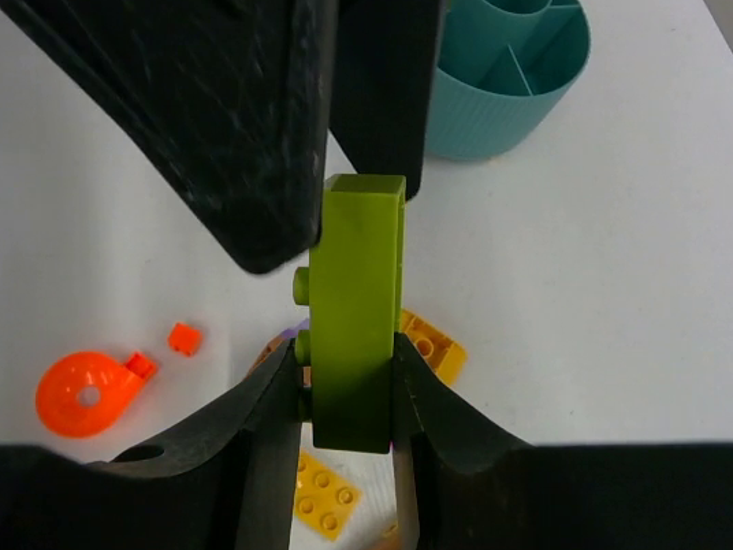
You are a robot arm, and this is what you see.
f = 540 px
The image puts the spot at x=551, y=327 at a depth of 39.6 centimetres.
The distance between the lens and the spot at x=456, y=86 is 33.5 centimetres.
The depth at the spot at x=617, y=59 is 51.5 centimetres.
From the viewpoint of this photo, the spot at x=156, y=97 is 7.6 centimetres away.
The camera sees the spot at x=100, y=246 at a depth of 34.6 centimetres.
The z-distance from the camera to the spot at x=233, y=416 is 9.0 centimetres.
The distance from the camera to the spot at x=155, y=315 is 33.8 centimetres.
